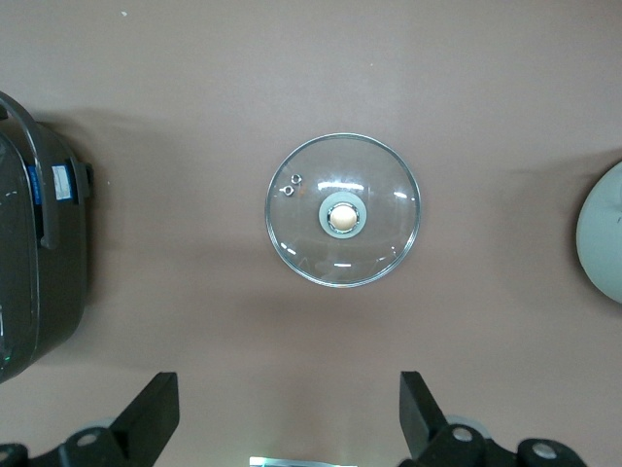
Q: What is the full left/right, up/down, forward/back move of the jaws toward the lid in inches? A rough figure will do.
A: right: 2; up: 3; forward: 16
Q: What is the full left/right, up/down, forward/back move of the jaws toward the cooker in inches? A rough figure will do.
A: left: 13; up: 1; forward: 11
